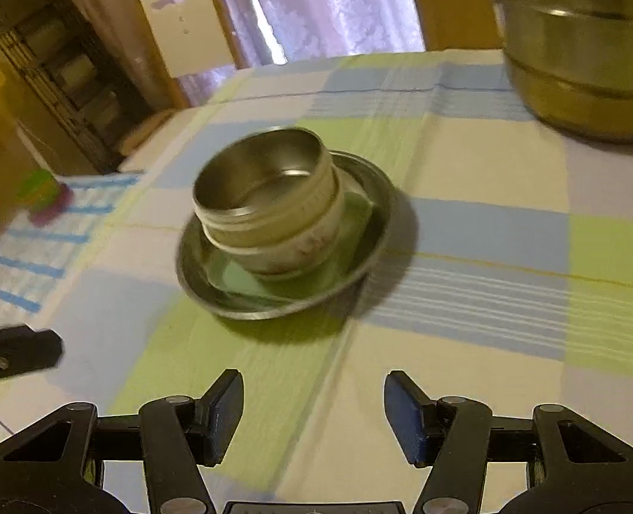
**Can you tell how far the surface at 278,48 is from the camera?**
171.0 cm

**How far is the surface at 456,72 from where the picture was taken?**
58.3 cm

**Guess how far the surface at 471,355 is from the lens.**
30.1 cm

